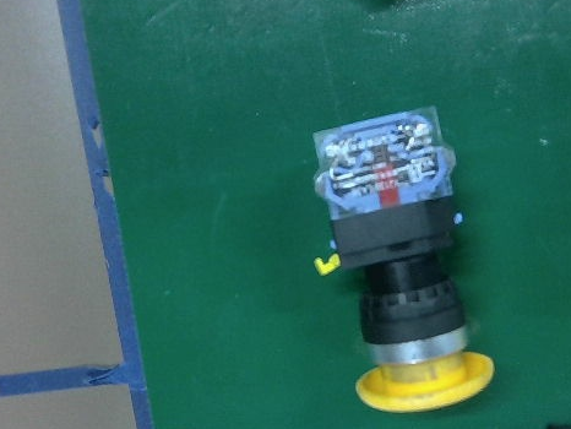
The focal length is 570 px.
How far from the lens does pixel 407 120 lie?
150mm

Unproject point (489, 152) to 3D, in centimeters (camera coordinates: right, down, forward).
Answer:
(5.9, -1.8, 16.1)

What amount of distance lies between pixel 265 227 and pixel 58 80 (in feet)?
0.441

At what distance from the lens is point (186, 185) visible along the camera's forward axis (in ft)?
0.566

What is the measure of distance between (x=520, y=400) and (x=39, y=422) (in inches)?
8.28

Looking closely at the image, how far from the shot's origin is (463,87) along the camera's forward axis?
0.529ft

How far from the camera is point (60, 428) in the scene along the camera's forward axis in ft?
0.860

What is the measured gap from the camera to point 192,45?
170mm

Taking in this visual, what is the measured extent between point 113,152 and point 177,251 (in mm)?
35

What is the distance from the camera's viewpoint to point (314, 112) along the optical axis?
0.167m

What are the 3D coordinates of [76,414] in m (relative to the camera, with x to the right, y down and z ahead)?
(-0.094, 0.090, 0.261)

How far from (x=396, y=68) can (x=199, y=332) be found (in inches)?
3.86

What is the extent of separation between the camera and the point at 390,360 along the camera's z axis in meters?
0.141

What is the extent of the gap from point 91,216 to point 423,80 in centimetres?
15.8

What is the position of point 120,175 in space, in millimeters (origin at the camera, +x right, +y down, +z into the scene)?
(-49, -11, 174)

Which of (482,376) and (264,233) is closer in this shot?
(482,376)

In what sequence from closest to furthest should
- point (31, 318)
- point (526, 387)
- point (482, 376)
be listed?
1. point (482, 376)
2. point (526, 387)
3. point (31, 318)

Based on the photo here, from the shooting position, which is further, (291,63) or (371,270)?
(291,63)

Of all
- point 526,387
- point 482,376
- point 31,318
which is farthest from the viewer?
point 31,318

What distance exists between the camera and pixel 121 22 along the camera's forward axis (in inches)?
6.77

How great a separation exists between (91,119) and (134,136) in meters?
0.087

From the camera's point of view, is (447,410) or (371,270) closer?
(371,270)

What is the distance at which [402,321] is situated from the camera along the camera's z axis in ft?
0.455
